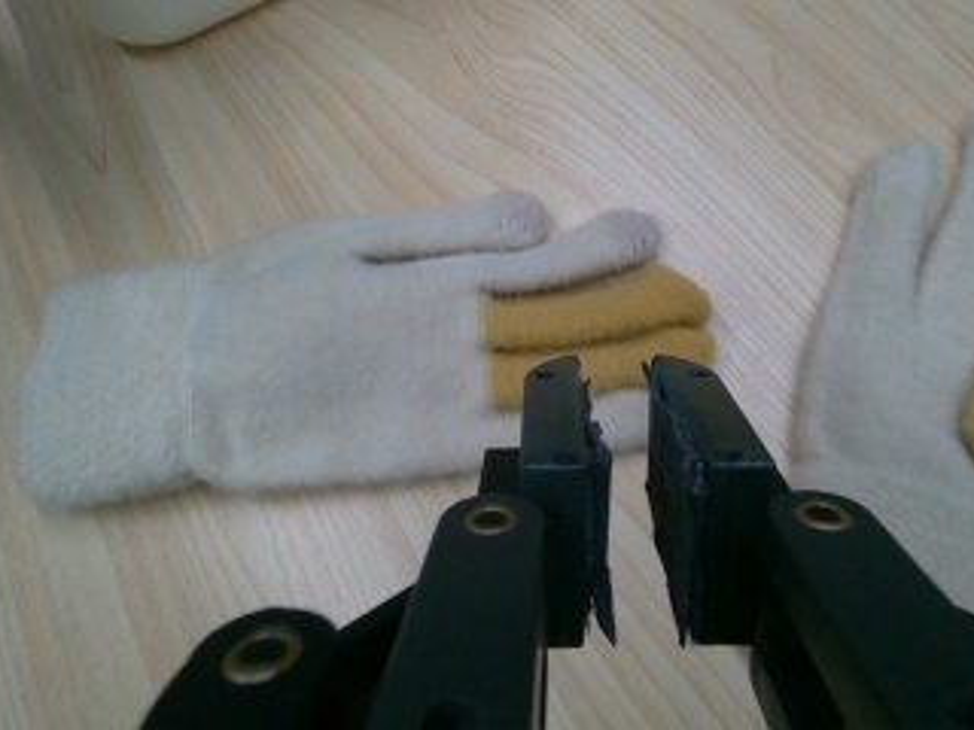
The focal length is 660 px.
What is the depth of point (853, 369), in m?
0.187
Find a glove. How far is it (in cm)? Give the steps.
Pixel: (278, 366)
Opposite edges: (20, 402), (703, 299)
Size in the image = √((703 − 20)² + (402 − 299)²) = 691 px
Actual size ≈ 20.3 cm
Distance from the camera = focal length × actual size ÷ size in the image = 660 × 20.3 ÷ 691 = 19.4 cm
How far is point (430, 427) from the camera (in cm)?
18.6
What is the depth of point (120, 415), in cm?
18.4
